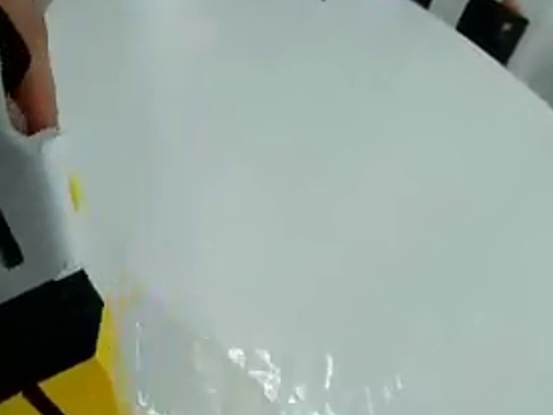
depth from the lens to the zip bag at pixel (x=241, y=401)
21.3 centimetres.

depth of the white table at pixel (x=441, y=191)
43.0 centimetres.

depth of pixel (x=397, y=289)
30.8 centimetres.

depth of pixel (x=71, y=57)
43.0 centimetres.

